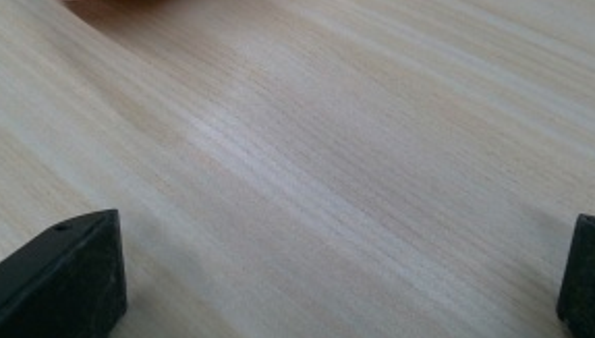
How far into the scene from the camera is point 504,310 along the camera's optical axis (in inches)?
3.76

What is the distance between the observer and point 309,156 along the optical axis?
0.378 feet

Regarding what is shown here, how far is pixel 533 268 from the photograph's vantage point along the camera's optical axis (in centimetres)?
10.0

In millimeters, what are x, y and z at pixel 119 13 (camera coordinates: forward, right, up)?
(141, -55, 48)

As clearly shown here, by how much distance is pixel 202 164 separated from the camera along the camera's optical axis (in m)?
0.113

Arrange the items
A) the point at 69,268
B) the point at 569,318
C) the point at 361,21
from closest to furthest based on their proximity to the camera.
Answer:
1. the point at 69,268
2. the point at 569,318
3. the point at 361,21

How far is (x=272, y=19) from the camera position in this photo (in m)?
0.139

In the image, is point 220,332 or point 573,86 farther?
point 573,86

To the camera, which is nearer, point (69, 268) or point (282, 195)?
point (69, 268)

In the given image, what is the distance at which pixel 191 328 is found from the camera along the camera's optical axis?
0.305 feet

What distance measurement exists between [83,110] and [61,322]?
0.240 feet

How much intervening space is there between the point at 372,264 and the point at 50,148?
8.7cm

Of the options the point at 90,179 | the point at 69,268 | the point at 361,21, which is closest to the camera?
the point at 69,268

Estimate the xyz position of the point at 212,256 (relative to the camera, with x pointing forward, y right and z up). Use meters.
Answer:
(0.101, -0.019, -0.020)

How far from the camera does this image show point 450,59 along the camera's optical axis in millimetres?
132

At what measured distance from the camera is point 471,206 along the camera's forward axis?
0.108m

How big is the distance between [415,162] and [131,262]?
0.238ft

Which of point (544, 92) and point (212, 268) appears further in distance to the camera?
point (544, 92)

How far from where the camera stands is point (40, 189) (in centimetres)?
11.0

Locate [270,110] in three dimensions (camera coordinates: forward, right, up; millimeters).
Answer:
(122, -7, 15)

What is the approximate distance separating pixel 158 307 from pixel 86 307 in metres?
0.026

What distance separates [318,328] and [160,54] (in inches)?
3.51

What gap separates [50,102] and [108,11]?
0.036 m
